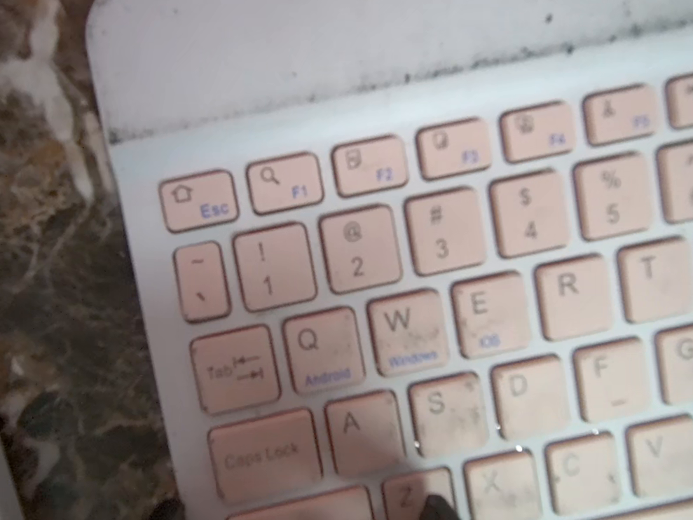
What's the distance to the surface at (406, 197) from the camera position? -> That's 8.8 cm.
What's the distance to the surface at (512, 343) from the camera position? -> That's 9.2 cm.
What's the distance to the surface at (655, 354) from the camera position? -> That's 9.6 cm.
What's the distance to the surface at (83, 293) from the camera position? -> That's 8.8 cm.
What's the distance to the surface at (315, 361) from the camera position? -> That's 8.7 cm.
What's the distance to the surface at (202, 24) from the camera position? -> That's 8.6 cm.
